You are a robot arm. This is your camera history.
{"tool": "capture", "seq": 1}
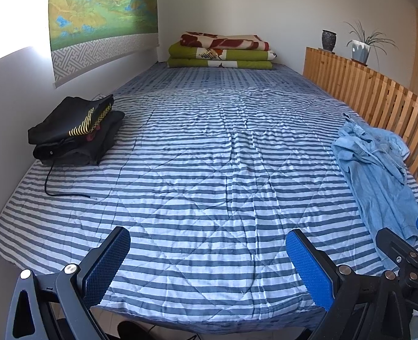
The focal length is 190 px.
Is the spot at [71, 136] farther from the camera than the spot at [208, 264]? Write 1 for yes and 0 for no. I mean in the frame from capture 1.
1
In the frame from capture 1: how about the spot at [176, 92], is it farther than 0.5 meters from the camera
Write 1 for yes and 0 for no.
1
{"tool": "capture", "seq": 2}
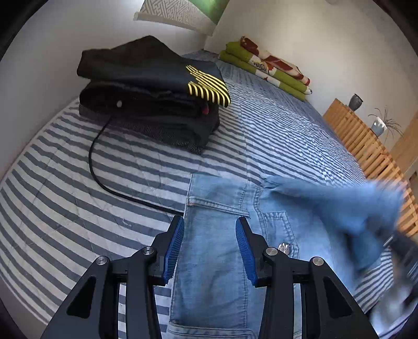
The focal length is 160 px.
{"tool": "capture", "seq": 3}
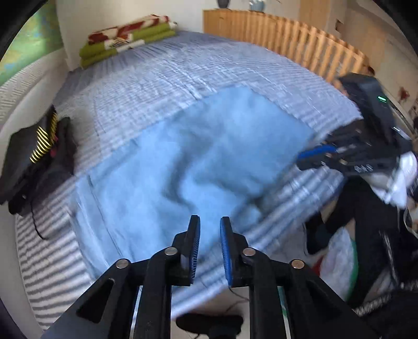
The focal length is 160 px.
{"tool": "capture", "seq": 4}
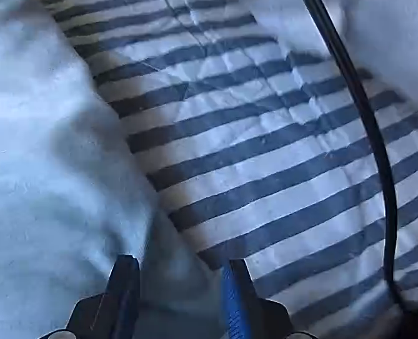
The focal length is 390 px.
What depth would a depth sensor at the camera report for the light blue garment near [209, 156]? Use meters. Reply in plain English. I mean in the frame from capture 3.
In camera coordinates, the light blue garment near [209, 156] has a depth of 0.273 meters.
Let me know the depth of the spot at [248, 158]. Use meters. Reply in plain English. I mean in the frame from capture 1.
The depth of the spot at [248, 158] is 0.504 meters.
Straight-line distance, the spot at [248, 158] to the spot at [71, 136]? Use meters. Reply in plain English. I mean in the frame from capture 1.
From the spot at [248, 158] to the spot at [71, 136] it is 0.508 meters.
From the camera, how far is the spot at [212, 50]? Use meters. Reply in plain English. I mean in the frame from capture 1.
The photo places the spot at [212, 50] at a depth of 1.571 meters.
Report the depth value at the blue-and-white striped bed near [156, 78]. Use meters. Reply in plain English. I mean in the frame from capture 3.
The estimated depth of the blue-and-white striped bed near [156, 78] from the camera is 0.469 meters.
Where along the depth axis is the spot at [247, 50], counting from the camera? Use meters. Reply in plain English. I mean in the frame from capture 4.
Measured from the camera, the spot at [247, 50] is 0.203 meters away.
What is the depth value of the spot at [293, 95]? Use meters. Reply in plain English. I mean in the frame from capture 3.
Looking through the camera, the spot at [293, 95] is about 0.403 meters away.
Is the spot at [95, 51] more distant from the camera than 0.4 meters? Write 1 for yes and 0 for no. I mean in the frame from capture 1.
1
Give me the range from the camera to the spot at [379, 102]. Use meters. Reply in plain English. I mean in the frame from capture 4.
Along the camera's viewing axis, the spot at [379, 102] is 0.204 meters out.
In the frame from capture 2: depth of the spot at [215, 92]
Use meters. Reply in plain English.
Relative to the camera, the spot at [215, 92] sits at a depth of 0.208 meters.
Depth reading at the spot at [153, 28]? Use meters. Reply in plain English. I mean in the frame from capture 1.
Along the camera's viewing axis, the spot at [153, 28] is 1.667 meters out.
